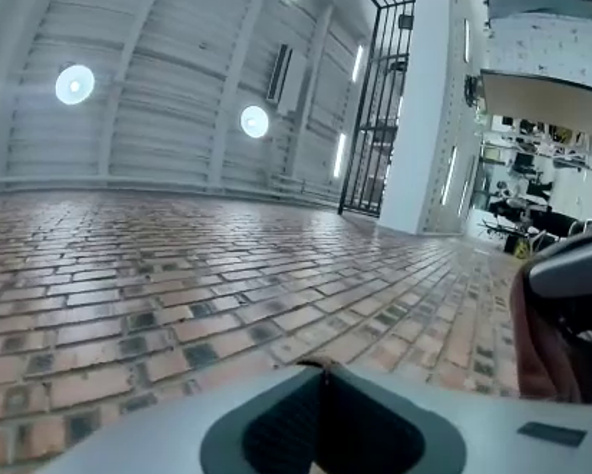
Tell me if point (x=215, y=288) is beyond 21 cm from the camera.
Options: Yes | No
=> Yes
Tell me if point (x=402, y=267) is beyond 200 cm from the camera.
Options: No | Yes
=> No
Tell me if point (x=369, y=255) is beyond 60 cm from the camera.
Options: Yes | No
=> Yes
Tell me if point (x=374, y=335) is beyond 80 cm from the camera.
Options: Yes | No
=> No
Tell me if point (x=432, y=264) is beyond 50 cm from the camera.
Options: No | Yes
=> Yes
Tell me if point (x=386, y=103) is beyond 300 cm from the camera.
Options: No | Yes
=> Yes
